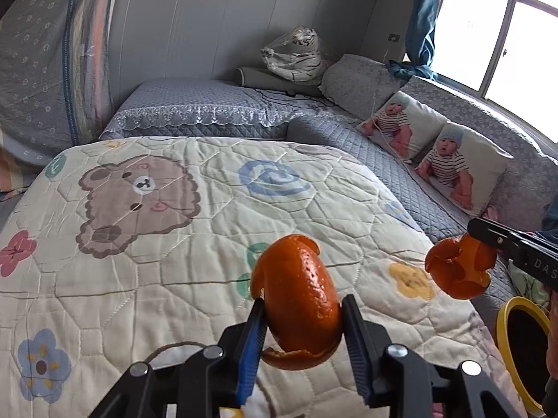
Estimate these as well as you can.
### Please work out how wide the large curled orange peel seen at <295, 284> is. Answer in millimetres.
33mm

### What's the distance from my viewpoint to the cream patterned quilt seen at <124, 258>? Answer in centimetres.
22.0cm

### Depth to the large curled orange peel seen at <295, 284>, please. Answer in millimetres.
107mm

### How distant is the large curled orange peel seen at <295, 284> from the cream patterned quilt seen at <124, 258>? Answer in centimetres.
22.0cm

